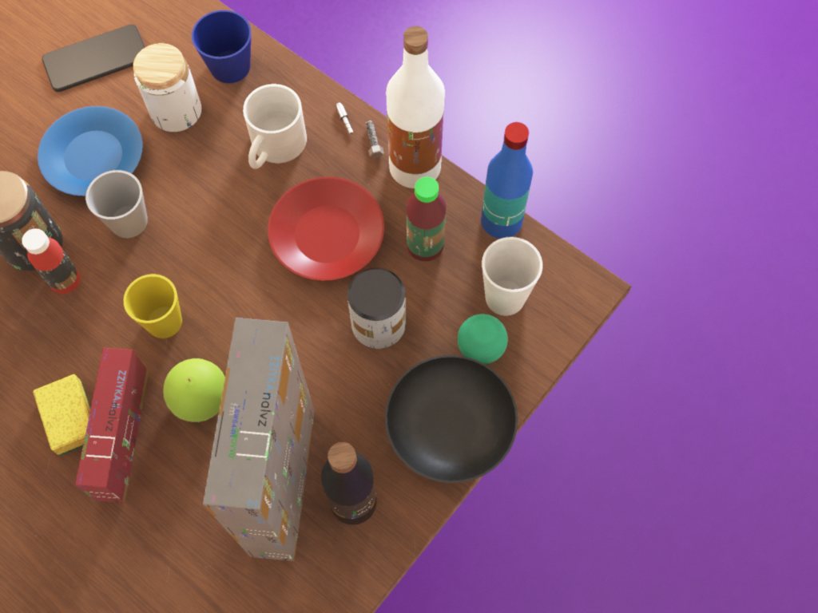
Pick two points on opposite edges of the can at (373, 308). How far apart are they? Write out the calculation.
Physical size ≈ 7.0 cm
Endpoints: (349, 309), (404, 307)
Size in pixels = √((404 − 349)² + (309 − 307)²) = 55 px
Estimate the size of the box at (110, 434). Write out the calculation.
Physical size ≈ 18.9 cm
Endpoints: (98, 499), (126, 350)
Size in pixels = √((126 − 98)² + (499 − 350)²) = 152 px
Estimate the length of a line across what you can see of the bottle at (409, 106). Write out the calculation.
Physical size ≈ 7.4 cm
Endpoints: (387, 106), (443, 106)
Size in pixels = 443 − 387 = 56 px
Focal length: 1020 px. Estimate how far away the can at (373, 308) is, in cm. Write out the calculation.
Depth = focal length × physical size ÷ size in pixels = 1020 × 7.0 ÷ 55 = 129.8 cm
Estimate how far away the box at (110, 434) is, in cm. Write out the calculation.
Depth = focal length × physical size ÷ size in pixels = 1020 × 18.9 ÷ 152 = 126.8 cm
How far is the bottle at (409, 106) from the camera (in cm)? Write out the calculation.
Depth = focal length × physical size ÷ size in pixels = 1020 × 7.4 ÷ 56 = 134.8 cm
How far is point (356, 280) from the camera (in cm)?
130.3
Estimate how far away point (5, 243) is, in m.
1.345
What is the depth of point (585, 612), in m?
2.012
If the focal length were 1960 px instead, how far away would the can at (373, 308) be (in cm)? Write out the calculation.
Depth = focal length × physical size ÷ size in pixels = 1960 × 7.0 ÷ 55 = 249.5 cm
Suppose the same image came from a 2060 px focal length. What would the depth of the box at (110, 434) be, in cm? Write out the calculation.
Depth = focal length × physical size ÷ size in pixels = 2060 × 18.9 ÷ 152 = 256.1 cm
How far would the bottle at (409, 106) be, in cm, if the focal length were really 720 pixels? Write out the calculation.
Depth = focal length × physical size ÷ size in pixels = 720 × 7.4 ÷ 56 = 95.1 cm
